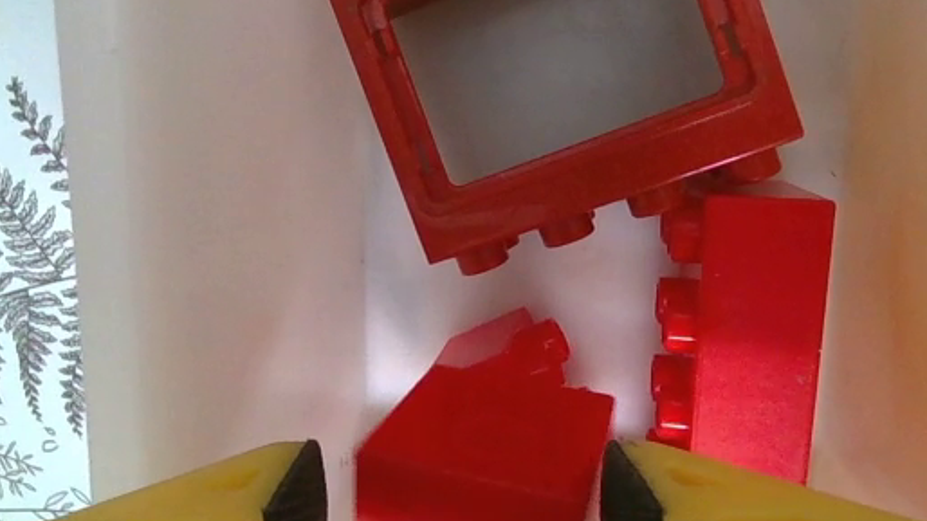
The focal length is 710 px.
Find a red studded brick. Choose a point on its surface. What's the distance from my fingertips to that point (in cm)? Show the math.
Where the fingertips would meet: at (463, 474), depth ≈ 9.4 cm
Red studded brick: at (491, 451), depth ≈ 9.5 cm
Ahead = object depth - fingertip depth = 9.5 - 9.4 = 0.1 cm
Right of the fingertips ≈ 0.4 cm
Down from the fingertips ≈ -0.3 cm
Distance = sqrt(ahead^2 + right^2 + down^2) = sqrt(0.1^2 + 0.4^2 + (-0.3)^2) = 0.5 cm
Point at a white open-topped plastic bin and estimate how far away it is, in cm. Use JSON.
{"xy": [210, 143], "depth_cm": 9.5}
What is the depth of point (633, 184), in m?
0.112
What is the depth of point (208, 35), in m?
0.094
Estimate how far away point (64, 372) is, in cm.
18.3
